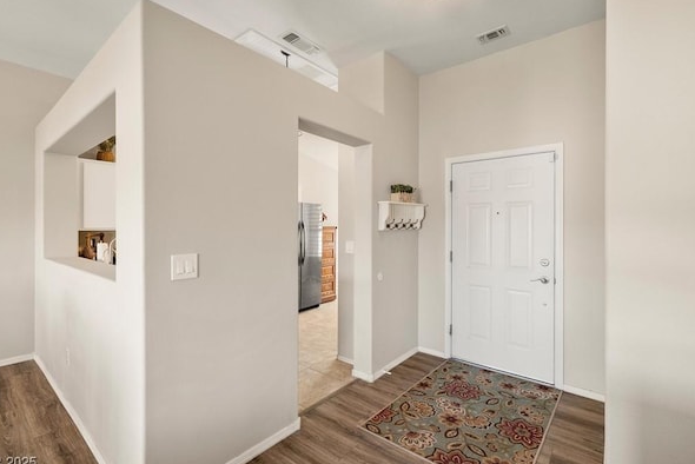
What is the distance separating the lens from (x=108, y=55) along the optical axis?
1.88 m

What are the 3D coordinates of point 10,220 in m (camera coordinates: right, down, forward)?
(-3.41, -0.12, 3.42)

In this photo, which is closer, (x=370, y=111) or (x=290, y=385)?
(x=290, y=385)

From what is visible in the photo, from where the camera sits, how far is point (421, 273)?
151 inches

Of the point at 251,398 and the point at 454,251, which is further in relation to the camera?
the point at 454,251

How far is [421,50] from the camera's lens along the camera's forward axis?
3225 millimetres

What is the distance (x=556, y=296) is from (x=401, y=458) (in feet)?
6.39

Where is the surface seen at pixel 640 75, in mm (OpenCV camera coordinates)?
(1144, -611, 1310)

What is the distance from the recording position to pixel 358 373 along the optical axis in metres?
3.23

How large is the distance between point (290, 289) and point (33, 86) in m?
3.66

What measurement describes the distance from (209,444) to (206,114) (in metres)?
1.83

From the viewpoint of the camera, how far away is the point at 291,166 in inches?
92.0

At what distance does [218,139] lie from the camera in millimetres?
1908

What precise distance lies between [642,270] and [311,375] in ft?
9.10

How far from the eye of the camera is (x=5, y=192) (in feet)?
11.1

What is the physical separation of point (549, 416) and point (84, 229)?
15.4ft

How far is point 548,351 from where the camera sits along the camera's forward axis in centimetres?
306

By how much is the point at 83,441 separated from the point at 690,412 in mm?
3202

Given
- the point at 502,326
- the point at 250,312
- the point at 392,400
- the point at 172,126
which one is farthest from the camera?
the point at 502,326

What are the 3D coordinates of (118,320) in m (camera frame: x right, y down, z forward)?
(-1.22, 0.47, 1.81)

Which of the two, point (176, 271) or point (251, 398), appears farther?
point (251, 398)

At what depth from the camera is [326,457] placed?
2.13 meters

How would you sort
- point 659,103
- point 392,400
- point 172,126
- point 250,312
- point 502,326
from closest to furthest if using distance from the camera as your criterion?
1. point 659,103
2. point 172,126
3. point 250,312
4. point 392,400
5. point 502,326
